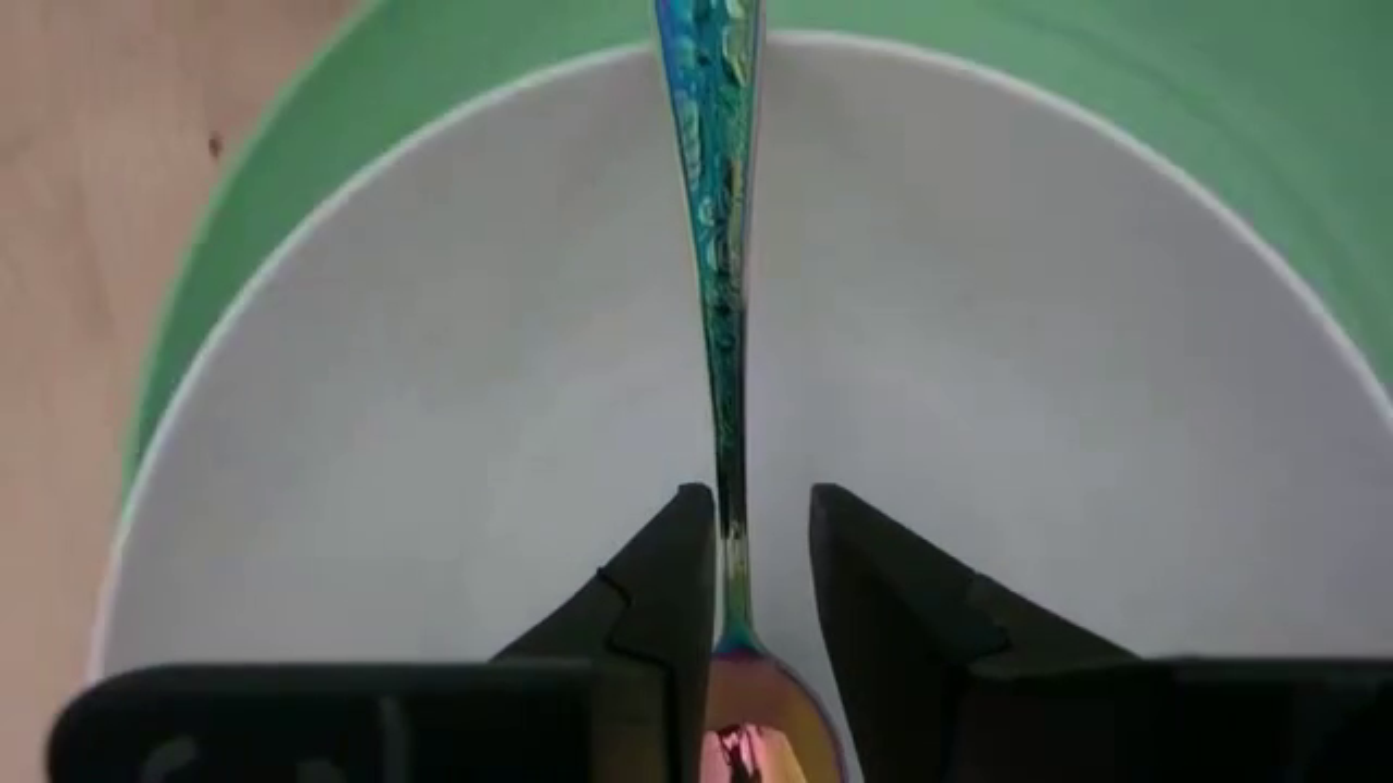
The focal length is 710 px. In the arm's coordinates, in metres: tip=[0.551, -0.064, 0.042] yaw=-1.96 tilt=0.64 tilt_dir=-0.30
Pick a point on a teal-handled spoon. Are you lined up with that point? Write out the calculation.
Teal-handled spoon: at (715, 218)
Spot straight below the gripper: (765, 534)
Offset right in the image: about -0.007 m
Offset up in the image: about 0.043 m
Image right, in the arm's axes = (cos(yaw), sin(yaw)) = (cos(-1.96), sin(-1.96)) = (-0.379, -0.925)
Image up, in the arm's axes = (-sin(yaw), cos(yaw)) = (0.925, -0.379)
Move = offset right * image right + offset up * image up = -0.007 * (-0.379, -0.925) + 0.043 * (0.925, -0.379) = (0.042, -0.010) m
New position = tip + move = (0.551, -0.064) + (0.042, -0.010) = (0.593, -0.074) m
Length of the move = sqrt(0.042^2 + (-0.010)^2) = 0.043 m
Lined up (within 0.02 m)? 0.043 >= 0.02, so no
